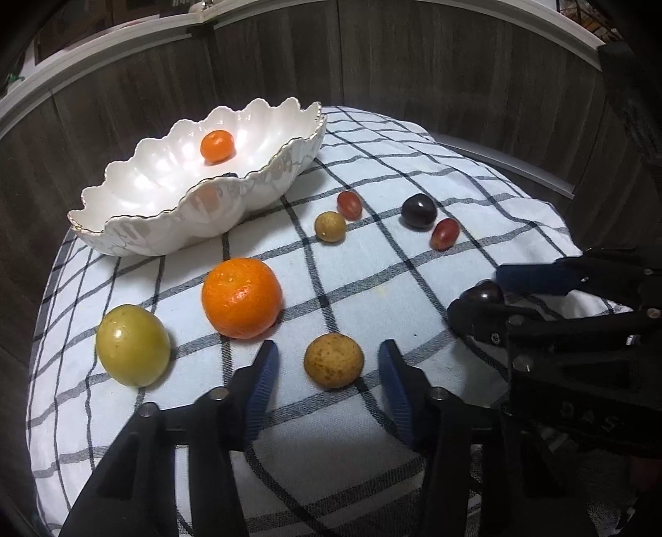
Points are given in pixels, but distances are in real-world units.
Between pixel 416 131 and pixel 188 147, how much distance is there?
0.336m

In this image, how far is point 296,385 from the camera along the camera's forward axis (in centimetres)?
11.9

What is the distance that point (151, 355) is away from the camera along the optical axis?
108 millimetres

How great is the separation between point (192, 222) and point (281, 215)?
85 millimetres

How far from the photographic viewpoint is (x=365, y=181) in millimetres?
231

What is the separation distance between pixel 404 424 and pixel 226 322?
0.093m

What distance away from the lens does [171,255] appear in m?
0.191

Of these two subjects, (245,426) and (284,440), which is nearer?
(245,426)

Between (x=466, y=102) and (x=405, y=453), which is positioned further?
(x=466, y=102)

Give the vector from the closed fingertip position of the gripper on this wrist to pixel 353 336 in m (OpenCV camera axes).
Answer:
(0.015, -0.005, 0.003)

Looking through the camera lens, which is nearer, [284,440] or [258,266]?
[284,440]

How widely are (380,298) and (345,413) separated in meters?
0.070

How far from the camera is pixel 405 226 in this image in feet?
0.610

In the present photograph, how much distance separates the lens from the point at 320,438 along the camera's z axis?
0.101 m

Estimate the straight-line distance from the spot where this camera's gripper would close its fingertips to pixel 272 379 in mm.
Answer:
35

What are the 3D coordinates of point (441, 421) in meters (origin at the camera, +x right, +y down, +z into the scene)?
(0.033, 0.041, 0.061)

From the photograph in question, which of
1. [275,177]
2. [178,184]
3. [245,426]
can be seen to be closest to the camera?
[245,426]

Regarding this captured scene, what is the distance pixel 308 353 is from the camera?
0.111 meters

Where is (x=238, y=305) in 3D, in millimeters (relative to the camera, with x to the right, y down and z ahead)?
(-43, 12, 119)

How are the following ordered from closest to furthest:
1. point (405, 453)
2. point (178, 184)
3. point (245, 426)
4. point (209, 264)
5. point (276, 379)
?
point (245, 426)
point (405, 453)
point (276, 379)
point (209, 264)
point (178, 184)

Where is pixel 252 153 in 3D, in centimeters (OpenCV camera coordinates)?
(-9.5, -16.4, 28.8)

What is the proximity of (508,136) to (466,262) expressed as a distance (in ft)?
1.497

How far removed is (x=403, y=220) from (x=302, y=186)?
106mm

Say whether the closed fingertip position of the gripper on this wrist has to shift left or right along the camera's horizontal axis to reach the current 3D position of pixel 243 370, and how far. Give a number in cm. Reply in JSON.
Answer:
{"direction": "left", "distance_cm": 3.4}

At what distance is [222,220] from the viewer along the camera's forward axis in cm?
15.7

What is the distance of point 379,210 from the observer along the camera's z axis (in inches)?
7.91

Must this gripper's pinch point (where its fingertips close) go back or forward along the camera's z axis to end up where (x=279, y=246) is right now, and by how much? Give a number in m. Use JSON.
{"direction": "forward", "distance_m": 0.053}
